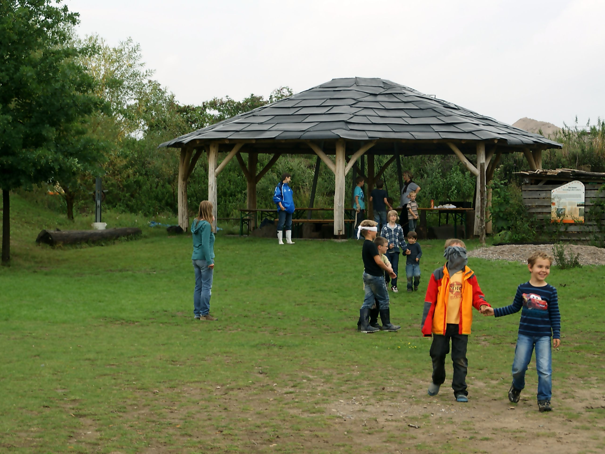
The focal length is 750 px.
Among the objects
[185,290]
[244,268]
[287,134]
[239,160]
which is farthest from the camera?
[239,160]

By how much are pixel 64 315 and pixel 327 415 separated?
6.47m

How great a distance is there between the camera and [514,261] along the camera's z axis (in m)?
17.1

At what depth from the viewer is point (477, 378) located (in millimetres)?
7672

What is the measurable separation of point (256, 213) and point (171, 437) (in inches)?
751

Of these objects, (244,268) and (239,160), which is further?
(239,160)

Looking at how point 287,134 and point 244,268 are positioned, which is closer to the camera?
point 244,268

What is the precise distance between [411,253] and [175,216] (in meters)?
19.1

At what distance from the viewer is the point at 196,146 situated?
935 inches

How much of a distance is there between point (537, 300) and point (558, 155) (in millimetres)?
26438

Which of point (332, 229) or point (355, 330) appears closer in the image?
point (355, 330)

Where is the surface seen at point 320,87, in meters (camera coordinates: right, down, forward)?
(0.61, -4.72, 25.48)

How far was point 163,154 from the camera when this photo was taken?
35.2 metres

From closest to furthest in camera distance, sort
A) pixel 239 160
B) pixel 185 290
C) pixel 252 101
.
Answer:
pixel 185 290, pixel 239 160, pixel 252 101

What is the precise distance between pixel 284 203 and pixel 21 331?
10411 mm

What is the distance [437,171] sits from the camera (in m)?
31.6

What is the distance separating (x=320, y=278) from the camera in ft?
51.4

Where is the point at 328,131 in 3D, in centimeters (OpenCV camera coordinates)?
(72, -268, 2104)

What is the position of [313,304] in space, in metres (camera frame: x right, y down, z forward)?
(0.20, 1.33, 13.00)

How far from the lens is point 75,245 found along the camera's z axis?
21.9 meters

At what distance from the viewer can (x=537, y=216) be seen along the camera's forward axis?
2032 centimetres

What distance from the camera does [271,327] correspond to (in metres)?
10.8

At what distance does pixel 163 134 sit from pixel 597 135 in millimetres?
20351
